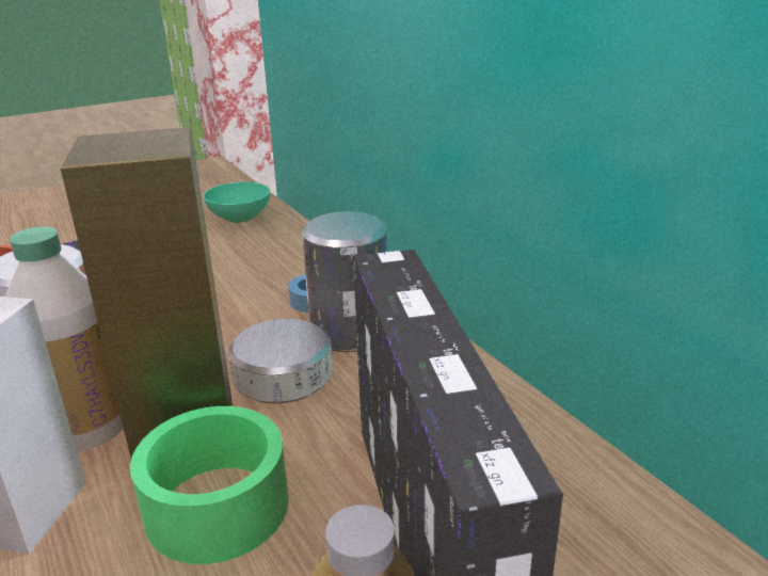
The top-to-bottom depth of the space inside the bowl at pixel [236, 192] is 0.029 m.
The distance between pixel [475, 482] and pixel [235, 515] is 0.198 m.
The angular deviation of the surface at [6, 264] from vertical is 90°.
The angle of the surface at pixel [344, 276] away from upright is 0°.
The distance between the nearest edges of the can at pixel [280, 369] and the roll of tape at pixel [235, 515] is 0.064 m.
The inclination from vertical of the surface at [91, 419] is 0°.
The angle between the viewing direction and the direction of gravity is 62°.
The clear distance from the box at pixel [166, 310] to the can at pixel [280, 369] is 0.007 m.
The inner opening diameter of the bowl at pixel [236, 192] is 0.082 m.
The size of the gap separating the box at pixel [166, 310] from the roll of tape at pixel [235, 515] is 0.005 m.
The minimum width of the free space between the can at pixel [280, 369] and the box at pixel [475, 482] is 0.061 m.
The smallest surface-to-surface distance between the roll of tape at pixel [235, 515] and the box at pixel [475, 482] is 0.060 m.
